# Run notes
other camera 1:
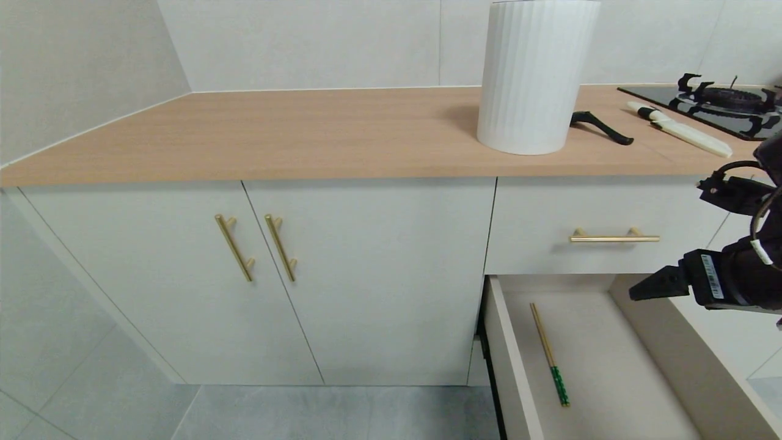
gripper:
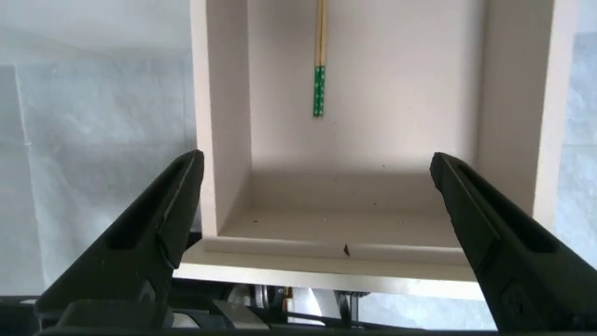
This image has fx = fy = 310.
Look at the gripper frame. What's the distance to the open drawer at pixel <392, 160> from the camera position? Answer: 42.7 centimeters
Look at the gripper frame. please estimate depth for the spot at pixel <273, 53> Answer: 44.3 centimeters
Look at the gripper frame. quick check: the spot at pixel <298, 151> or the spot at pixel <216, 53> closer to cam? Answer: the spot at pixel <216, 53>
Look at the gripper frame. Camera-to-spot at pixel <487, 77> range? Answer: 38.5 centimeters
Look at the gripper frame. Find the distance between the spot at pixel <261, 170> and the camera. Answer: 46.2 centimeters
